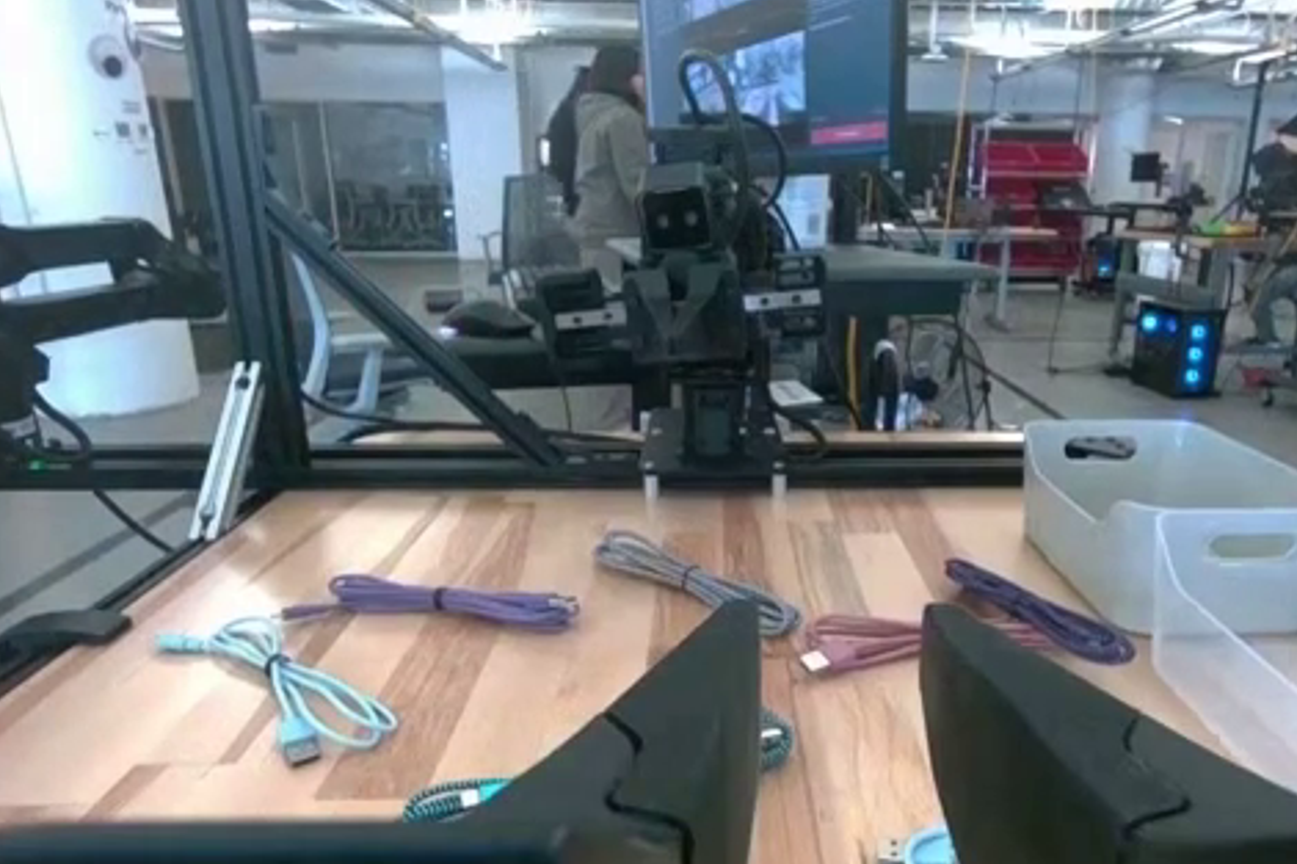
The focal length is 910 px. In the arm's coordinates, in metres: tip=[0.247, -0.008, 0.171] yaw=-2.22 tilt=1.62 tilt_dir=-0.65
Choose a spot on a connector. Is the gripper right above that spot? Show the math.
Connector: at (299, 743)
Spot straight below the gripper: below the image
Gap right in the image ~ -0.216 m
Gap up in the image ~ 0.258 m
Image right, in the arm's axes = (cos(yaw), sin(yaw)) = (cos(-2.22), sin(-2.22)) = (-0.605, -0.797)
Image up, in the arm's axes = (-sin(yaw), cos(yaw)) = (0.797, -0.605)
Move = gap right * image right + gap up * image up = -0.216 * (-0.605, -0.797) + 0.258 * (0.797, -0.605) = (0.336, 0.016) m
New position = tip + move = (0.247, -0.008) + (0.336, 0.016) = (0.583, 0.008) m
Length of the move = sqrt(0.336**2 + 0.016**2) = 0.336 m
Lined up (within 0.02 m)? 0.336 >= 0.02, so no
